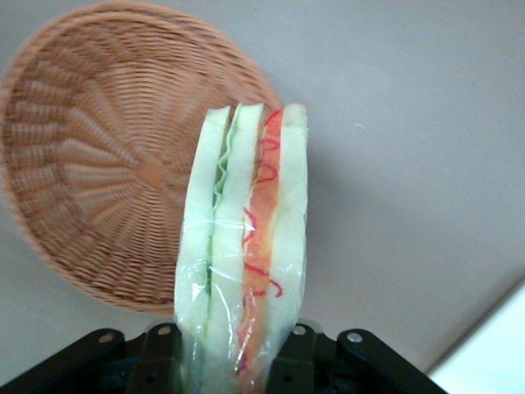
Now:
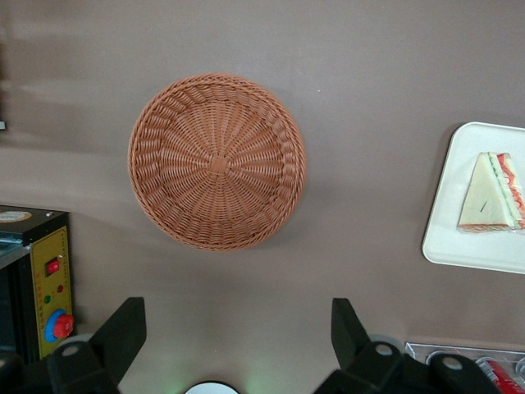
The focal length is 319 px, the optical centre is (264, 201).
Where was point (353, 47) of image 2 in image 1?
[447, 78]
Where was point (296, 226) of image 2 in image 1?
hidden
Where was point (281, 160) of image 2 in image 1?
hidden
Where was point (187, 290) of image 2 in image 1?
[53, 317]
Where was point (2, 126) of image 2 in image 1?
out of view
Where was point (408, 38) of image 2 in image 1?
out of view
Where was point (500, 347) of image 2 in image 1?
out of view
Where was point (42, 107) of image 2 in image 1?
out of view
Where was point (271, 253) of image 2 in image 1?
hidden
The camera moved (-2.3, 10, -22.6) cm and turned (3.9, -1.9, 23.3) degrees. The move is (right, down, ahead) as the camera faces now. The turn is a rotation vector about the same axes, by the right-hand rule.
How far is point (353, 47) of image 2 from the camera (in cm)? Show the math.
In image 1: (447, 78)
Lens distortion: small
Corrected for the turn = (447, 78) rotated by (-3.9, 1.9, -23.3) degrees = (396, 37)
Disparity in x = 396 − 353 = 43 px
Pixels from centre = 396 − 264 = 132 px
Depth = (focal length × move right − pixels from centre × move ahead) / disparity = (319 × (-2.3) − 132 × (-22.6)) / 43 = (-733.7 − (-2983.2)) / 43 = 2249.5 / 43 = 52.3 cm
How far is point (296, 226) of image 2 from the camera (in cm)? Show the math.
In image 1: hidden, so can't triangulate
Depth ≈ 60.3 cm
